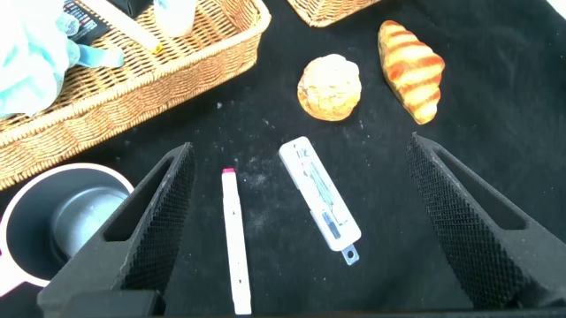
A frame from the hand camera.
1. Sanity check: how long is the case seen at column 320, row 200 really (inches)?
5.7 in or so.
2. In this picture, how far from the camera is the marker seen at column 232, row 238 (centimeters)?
Close to 26.7 cm.
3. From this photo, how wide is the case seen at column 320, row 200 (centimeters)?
About 3.8 cm, judging by the image.
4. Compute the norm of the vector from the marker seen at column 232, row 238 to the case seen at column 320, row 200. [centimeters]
Looks like 9.9 cm.
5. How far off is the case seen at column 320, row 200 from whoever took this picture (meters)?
About 0.302 m from the camera.
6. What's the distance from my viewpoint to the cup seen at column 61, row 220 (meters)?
0.245 m from the camera.
